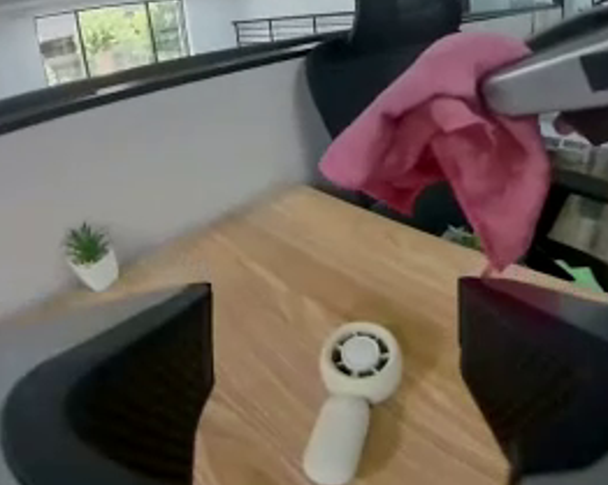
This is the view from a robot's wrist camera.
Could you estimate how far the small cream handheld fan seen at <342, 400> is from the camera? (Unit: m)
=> Close to 0.307 m.
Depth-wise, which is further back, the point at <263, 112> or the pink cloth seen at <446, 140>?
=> The point at <263, 112> sits farther back.
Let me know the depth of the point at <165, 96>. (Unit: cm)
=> The camera is 48.3 cm from the point at <165, 96>.
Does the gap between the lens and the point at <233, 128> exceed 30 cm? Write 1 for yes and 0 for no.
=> 1
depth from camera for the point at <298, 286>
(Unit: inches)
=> Looks like 18.4 in.
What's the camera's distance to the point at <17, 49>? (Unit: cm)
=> About 450.9 cm.
